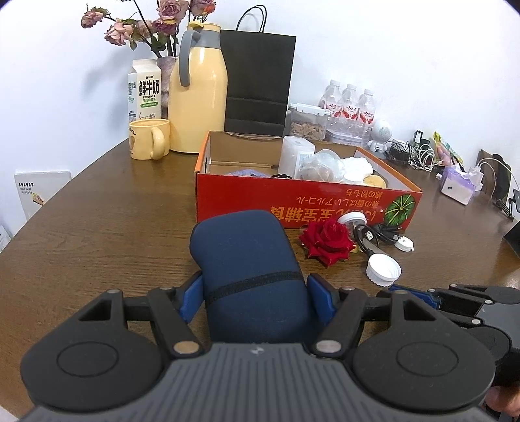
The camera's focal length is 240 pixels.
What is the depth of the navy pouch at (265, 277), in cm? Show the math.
Physical span: about 6.1 cm
Endpoints: (203, 292), (300, 269)
Span in the image = sqrt((300 - 203)^2 + (292 - 269)^2) = 100 px
Depth = focal length * physical span / span in the image = 240 * 6.1 / 100 = 14.6 cm
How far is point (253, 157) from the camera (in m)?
0.49
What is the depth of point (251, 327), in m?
0.12
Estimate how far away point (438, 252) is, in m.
0.31
